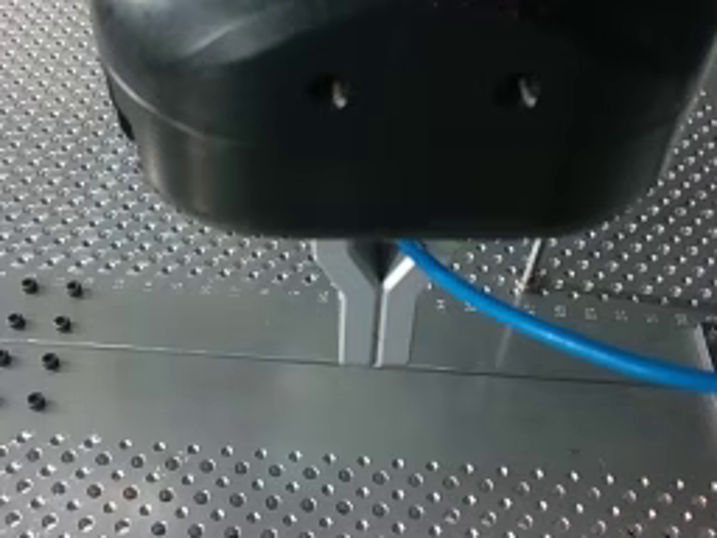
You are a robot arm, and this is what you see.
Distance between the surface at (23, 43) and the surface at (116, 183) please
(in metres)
0.213 m
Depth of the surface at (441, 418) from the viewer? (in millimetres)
514 mm
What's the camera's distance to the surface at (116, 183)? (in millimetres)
639 mm
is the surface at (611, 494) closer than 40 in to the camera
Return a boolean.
true
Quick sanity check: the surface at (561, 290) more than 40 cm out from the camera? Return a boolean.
true
